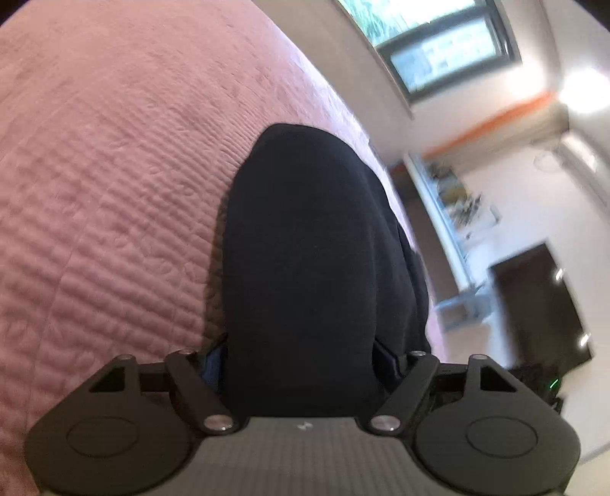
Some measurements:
1. Please verify whether the lens is less than 0.06 m from the pink quilted bedspread at 106,160.
no
2. Distance of point 422,42 from the lens? Report lengths in m. No need to be exact.
~1.5 m
3. In this image, is the dark TV at 541,305 over 1 m away from the camera?
yes
